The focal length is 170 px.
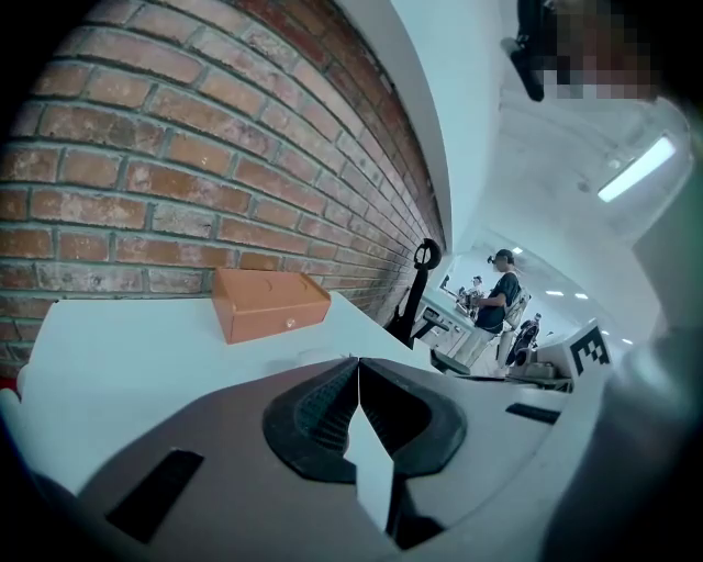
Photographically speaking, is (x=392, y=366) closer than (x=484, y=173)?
Yes

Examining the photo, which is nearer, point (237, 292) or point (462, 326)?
point (237, 292)

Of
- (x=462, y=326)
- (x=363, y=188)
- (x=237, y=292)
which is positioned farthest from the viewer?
(x=462, y=326)

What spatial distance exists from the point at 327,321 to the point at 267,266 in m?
0.218

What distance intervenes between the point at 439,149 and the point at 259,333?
78.1 cm

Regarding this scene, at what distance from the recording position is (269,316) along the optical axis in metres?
0.281

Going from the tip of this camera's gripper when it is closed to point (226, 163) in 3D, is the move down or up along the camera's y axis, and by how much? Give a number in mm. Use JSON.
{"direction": "up", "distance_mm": 252}

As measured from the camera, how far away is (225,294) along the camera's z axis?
9.43 inches

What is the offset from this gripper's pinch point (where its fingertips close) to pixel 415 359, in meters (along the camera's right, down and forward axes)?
(0.184, 0.199, 0.363)

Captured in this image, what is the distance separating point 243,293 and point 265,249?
0.420 ft

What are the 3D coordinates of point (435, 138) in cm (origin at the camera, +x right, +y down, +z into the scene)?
(27.7, -47.9, 43.2)

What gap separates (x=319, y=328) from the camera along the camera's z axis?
1.334 feet

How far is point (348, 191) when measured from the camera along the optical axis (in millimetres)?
454

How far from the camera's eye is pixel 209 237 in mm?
249

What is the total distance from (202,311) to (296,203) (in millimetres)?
307

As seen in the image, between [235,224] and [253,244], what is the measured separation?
2.37 inches

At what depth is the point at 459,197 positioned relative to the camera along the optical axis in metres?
0.962

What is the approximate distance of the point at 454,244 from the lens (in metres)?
1.960

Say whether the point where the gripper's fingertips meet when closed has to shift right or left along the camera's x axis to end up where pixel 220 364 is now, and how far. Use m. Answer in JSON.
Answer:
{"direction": "left", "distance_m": 0.213}

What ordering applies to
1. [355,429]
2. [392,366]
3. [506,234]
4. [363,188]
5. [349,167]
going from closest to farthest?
[392,366], [355,429], [349,167], [363,188], [506,234]

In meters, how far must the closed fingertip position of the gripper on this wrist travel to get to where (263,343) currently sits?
0.260

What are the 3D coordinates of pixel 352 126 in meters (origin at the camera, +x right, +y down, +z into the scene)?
(-0.006, -0.387, 0.334)

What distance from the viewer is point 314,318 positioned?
1.312ft

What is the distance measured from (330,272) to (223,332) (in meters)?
0.395

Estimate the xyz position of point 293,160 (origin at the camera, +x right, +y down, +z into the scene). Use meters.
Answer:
(-0.127, -0.249, 0.295)

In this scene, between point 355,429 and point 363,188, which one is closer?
point 355,429

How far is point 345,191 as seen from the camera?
1.460 feet
